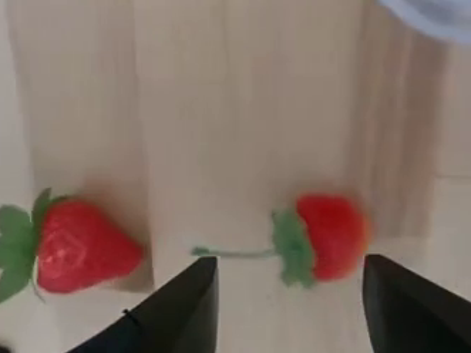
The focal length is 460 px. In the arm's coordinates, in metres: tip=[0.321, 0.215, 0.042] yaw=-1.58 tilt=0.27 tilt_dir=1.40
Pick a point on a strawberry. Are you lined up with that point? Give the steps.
Strawberry: at (87, 255)
Spot straight below the gripper: (307, 232)
Gap right in the picture: about -0.069 m
Gap up in the picture: about -0.013 m
Picture right, in the arm's axes = (cos(yaw), sin(yaw)) = (cos(-1.58), sin(-1.58)) = (-0.009, -1.000)
Picture up, in the arm's axes = (-sin(yaw), cos(yaw)) = (1.000, -0.009)
Move = gap right * picture right + gap up * picture up = -0.069 * (-0.009, -1.000) + (-0.013) * (1.000, -0.009) = (-0.012, 0.069) m
Goal = tip + move = (0.321, 0.215) + (-0.012, 0.069) = (0.309, 0.284) m
Distance to move = sqrt((-0.012)^2 + 0.069^2) = 0.070 m
Lined up (within 0.02 m)? 0.070 >= 0.02, so no
